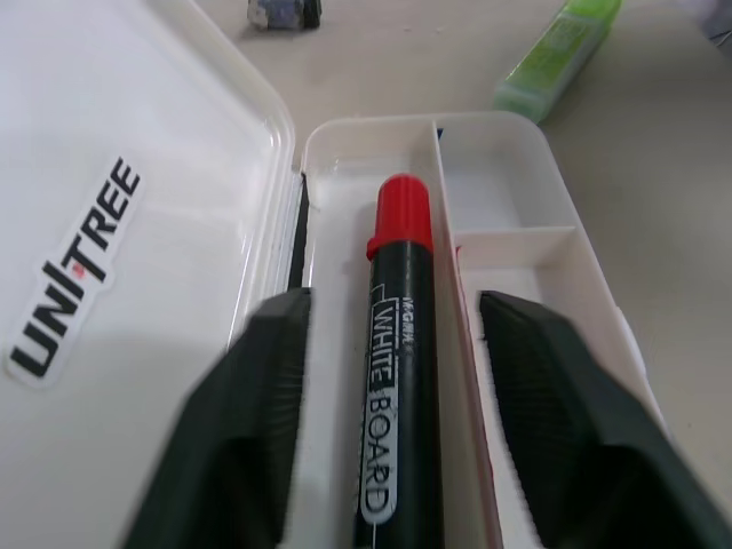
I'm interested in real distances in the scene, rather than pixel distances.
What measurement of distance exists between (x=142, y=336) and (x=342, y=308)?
61 mm

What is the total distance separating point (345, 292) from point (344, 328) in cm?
1.3

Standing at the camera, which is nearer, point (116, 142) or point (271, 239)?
point (116, 142)

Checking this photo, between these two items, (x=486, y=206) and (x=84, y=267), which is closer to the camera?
(x=84, y=267)

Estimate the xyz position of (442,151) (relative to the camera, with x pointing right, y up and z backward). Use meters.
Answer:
(0.031, 0.050, -0.180)

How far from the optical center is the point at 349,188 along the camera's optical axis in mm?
174

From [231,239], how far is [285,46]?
0.17 m

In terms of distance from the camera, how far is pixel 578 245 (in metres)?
0.14

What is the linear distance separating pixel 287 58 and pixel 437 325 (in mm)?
185

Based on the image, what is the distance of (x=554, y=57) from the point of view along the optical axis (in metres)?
0.19

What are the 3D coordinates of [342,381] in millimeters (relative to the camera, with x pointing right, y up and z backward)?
(-6, -29, -126)

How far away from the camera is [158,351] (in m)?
0.10

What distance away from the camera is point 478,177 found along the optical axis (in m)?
0.17

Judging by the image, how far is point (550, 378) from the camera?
0.07 metres

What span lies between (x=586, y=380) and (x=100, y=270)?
9.2 centimetres

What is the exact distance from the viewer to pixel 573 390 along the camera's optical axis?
65 mm

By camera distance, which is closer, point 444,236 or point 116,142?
point 116,142

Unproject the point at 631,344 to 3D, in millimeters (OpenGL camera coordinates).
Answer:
(69, -18, -115)

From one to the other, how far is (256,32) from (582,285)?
0.24 m

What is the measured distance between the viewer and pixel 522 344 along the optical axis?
0.08m

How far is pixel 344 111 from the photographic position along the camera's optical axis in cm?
20.6

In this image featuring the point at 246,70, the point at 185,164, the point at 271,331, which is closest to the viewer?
the point at 271,331

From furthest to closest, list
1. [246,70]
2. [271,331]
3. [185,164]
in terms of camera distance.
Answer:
[246,70]
[185,164]
[271,331]
